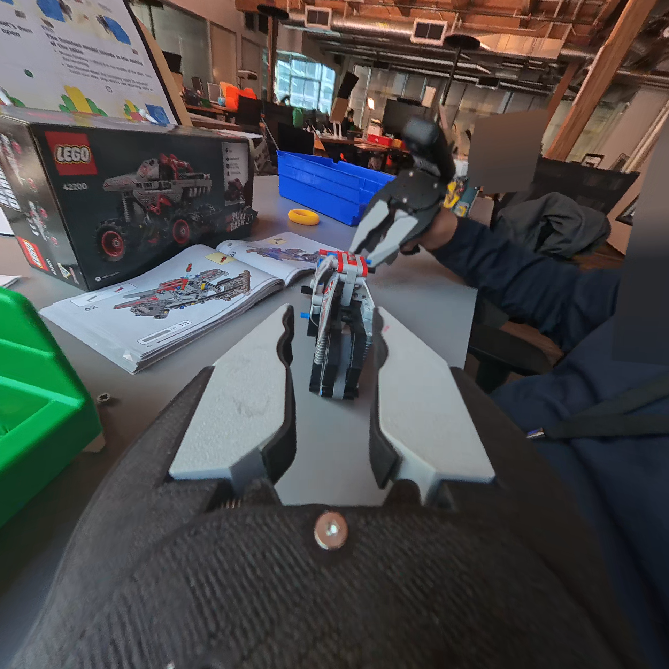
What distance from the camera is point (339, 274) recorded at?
0.23m

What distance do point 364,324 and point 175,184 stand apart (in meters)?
0.29

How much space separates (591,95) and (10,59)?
406.8 centimetres

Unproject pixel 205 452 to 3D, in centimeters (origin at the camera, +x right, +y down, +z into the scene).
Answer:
(-3.1, 2.8, 6.7)

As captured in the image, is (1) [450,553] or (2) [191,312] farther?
(2) [191,312]

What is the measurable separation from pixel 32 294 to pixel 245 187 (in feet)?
0.96

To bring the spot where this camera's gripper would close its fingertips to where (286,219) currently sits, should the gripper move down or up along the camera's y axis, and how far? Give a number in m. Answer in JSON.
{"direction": "up", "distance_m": 0.234}

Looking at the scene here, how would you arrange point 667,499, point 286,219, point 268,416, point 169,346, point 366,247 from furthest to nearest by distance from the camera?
point 286,219 > point 366,247 > point 169,346 > point 667,499 > point 268,416

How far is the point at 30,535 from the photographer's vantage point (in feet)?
0.43

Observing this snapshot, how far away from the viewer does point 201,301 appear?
295 mm

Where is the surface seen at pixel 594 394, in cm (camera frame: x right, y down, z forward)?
(22.5, 5.2, 24.3)

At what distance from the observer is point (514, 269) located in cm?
43.2

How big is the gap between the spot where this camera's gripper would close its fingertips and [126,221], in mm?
273

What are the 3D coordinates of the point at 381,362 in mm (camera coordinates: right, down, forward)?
(18, 11, 107)

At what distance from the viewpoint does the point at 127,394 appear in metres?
0.20

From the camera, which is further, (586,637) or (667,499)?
(667,499)

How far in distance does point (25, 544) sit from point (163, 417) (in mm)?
133

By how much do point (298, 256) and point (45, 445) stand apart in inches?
15.04

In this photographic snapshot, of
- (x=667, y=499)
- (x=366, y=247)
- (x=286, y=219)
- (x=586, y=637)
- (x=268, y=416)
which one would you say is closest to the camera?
(x=586, y=637)

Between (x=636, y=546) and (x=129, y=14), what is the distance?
78.2 centimetres

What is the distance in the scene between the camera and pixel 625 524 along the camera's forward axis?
0.539 feet

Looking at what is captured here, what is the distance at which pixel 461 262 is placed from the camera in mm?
450

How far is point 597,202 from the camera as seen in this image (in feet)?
3.78

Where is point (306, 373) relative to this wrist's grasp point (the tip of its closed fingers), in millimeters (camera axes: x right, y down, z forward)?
(-25, 49, 97)

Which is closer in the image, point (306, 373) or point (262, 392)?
point (262, 392)

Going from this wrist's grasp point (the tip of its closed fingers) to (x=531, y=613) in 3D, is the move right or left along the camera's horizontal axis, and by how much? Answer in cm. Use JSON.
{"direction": "right", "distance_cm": 2.9}

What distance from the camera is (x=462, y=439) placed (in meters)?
0.07
